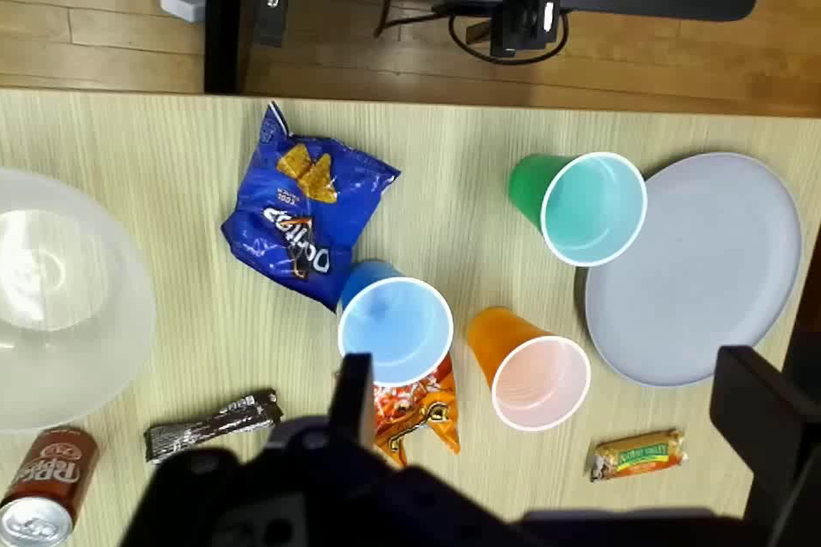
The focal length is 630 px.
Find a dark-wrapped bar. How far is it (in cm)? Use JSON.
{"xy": [216, 423], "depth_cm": 60.0}
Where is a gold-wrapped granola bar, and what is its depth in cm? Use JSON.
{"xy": [638, 454], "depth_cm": 75.6}
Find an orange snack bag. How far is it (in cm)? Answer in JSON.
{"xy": [420, 410], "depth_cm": 62.4}
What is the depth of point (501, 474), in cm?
73.2
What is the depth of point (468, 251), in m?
0.619
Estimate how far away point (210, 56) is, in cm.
112.8
